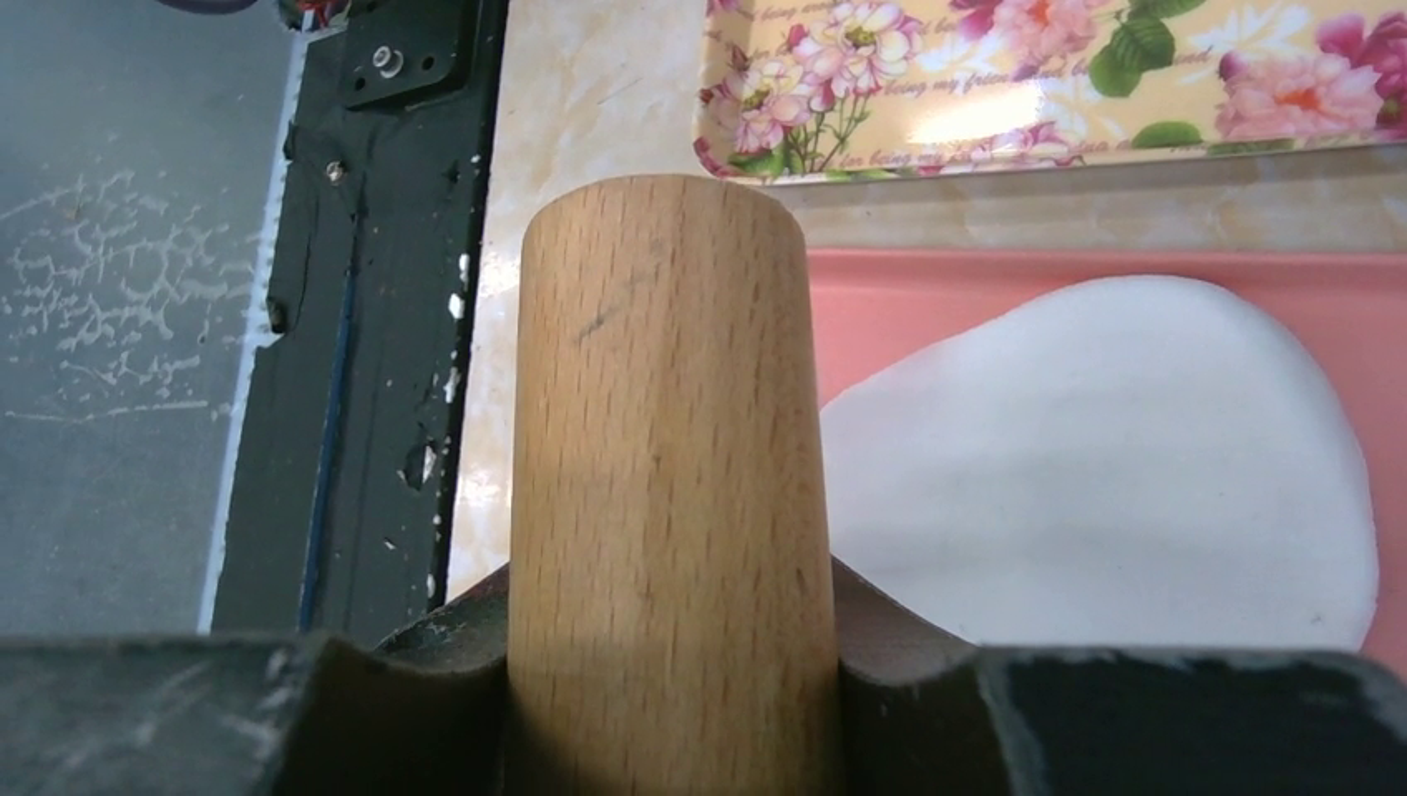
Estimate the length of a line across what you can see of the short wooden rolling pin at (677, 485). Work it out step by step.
Physical span ≈ 3.1 cm
Endpoints: (515, 485), (822, 485)
Span in the image = 822 − 515 = 307 px
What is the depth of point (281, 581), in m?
0.29
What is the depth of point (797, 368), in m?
0.07
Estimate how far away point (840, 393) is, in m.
0.21
